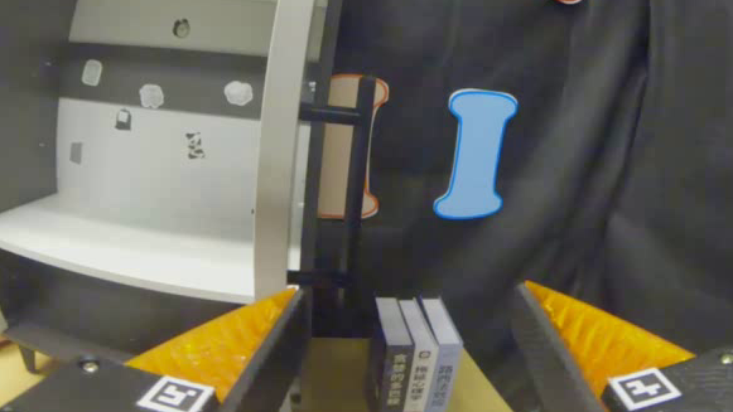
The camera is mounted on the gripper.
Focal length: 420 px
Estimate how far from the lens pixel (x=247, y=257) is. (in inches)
23.4in
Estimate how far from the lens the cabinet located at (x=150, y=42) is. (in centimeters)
55.8cm
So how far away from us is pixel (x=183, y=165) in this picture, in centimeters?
64.0cm
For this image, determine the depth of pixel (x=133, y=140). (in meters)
0.609m
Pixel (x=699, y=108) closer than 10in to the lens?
No
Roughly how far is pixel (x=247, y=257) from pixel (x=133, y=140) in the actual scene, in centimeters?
30.6cm
